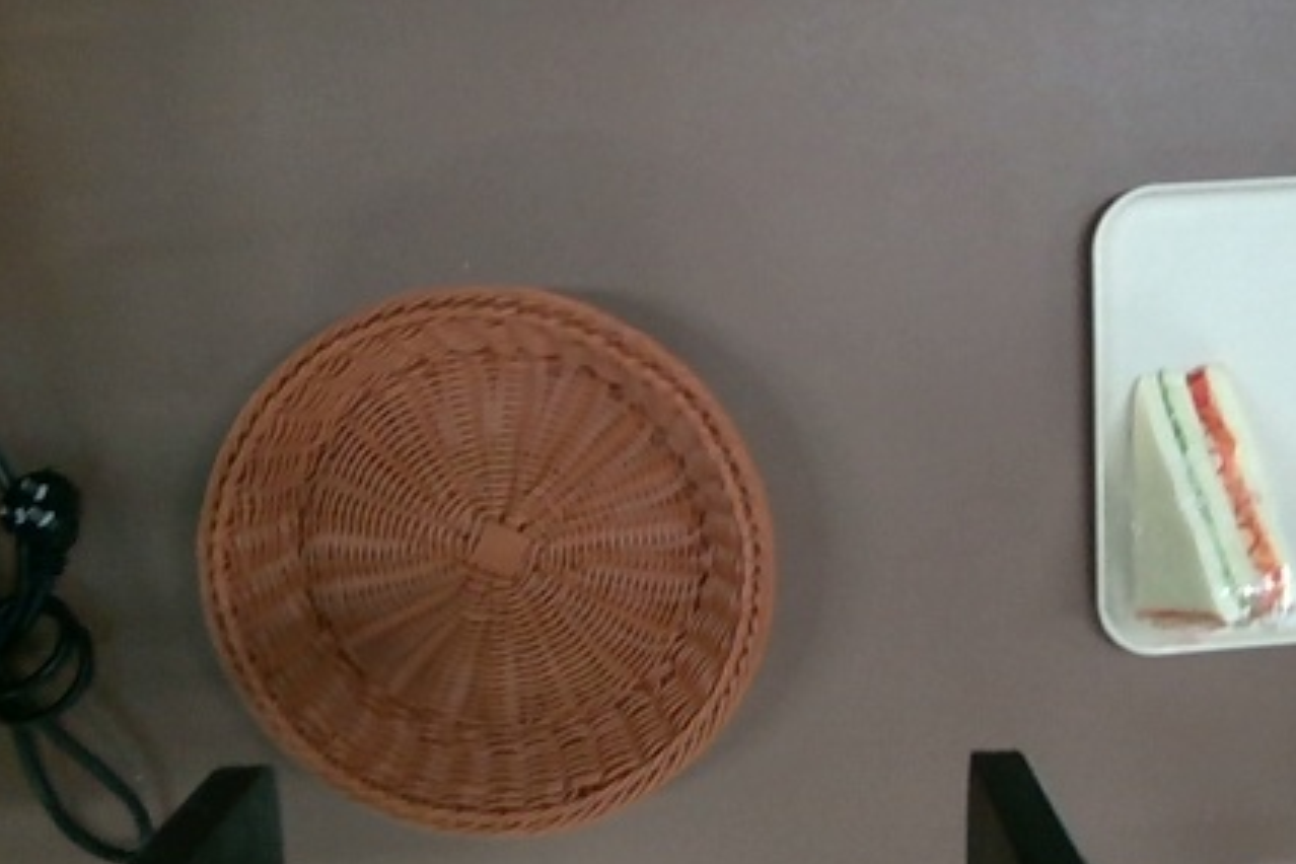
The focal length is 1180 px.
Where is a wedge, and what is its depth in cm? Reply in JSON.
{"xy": [1209, 503], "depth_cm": 61.1}
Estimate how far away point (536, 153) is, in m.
0.623
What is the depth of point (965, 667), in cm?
68.1
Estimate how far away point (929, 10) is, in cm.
61.9
